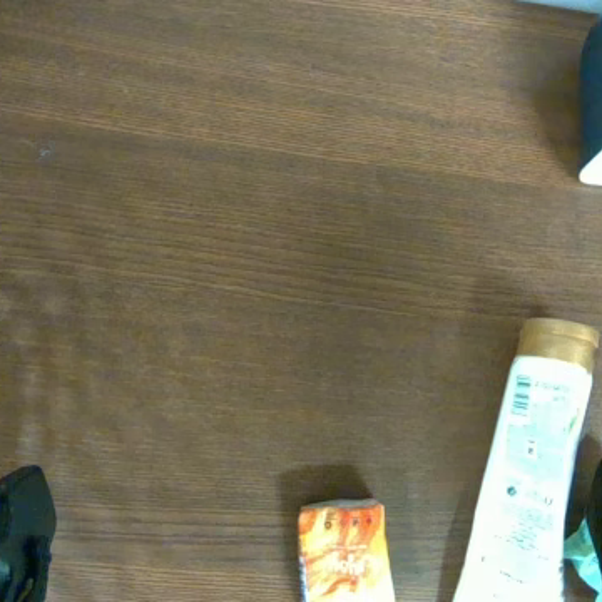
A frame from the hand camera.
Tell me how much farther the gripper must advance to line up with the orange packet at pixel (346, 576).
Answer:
Still 150mm.
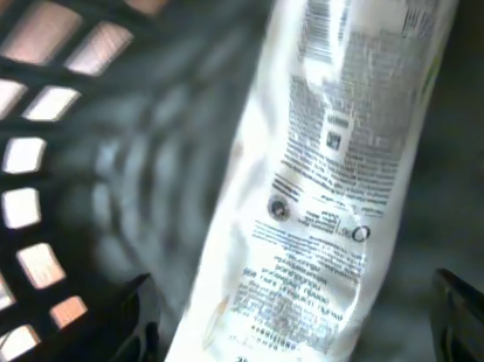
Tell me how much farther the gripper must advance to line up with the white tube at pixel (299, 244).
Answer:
Still 24mm.
